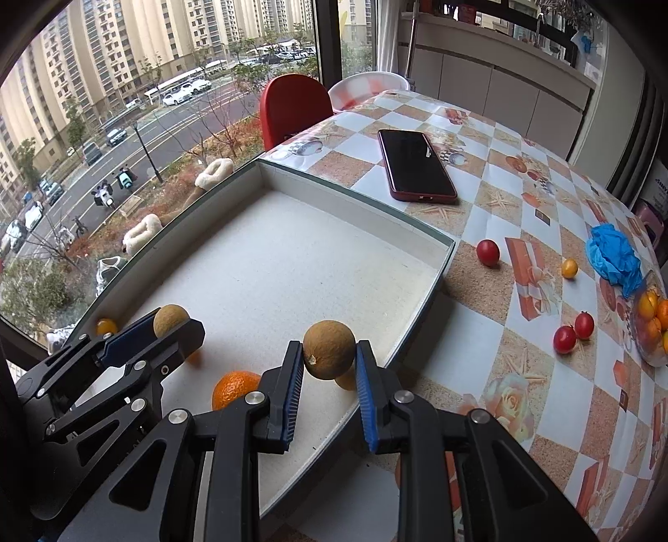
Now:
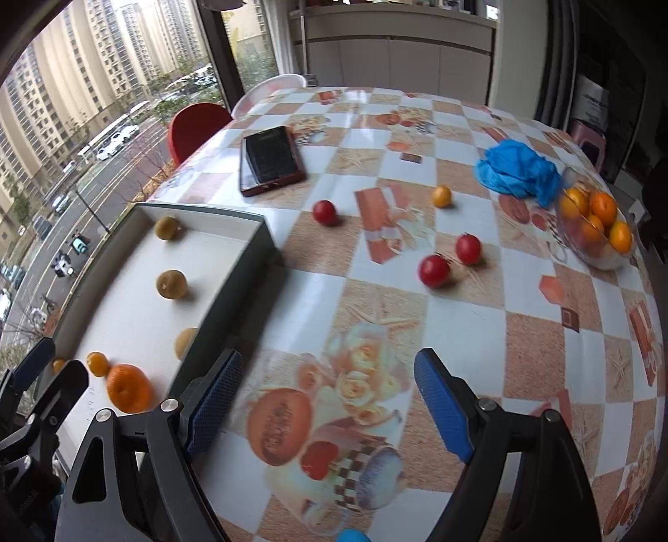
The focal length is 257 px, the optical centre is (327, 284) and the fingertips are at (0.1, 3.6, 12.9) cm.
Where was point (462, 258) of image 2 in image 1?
[579, 332]
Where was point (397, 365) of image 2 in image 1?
[529, 415]
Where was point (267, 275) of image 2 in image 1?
[434, 301]
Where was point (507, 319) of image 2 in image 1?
[593, 391]
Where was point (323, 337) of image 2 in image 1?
[484, 381]
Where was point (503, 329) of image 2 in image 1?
[590, 398]
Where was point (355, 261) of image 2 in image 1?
[510, 311]
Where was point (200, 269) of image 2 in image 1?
[349, 268]
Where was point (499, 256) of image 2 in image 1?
[596, 335]
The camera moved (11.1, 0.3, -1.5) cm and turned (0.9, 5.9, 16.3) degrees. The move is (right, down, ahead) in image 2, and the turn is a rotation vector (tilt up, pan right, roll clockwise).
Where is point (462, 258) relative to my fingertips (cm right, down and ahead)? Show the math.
Match in image 1: (579, 332)
Lens distortion: too large to triangulate
Depth by eye ≈ 18.0 cm
Right of the camera ≈ 10.4 cm
Down from the camera ≈ -2.1 cm
Offset = (right, down, depth) − fingertips = (10.4, -2.1, 18.0) − (0.1, 3.6, 12.9) = (10.3, -5.7, 5.1) cm
Between the fingers? no
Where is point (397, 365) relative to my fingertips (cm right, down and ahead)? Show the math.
Match in image 1: (529, 415)
Lens distortion: too large to triangulate
Depth by eye ≈ 15.6 cm
Right of the camera ≈ 4.5 cm
Down from the camera ≈ 5.2 cm
Offset = (right, down, depth) − fingertips = (4.5, 5.2, 15.6) − (0.1, 3.6, 12.9) = (4.4, 1.6, 2.7) cm
Between the fingers? no
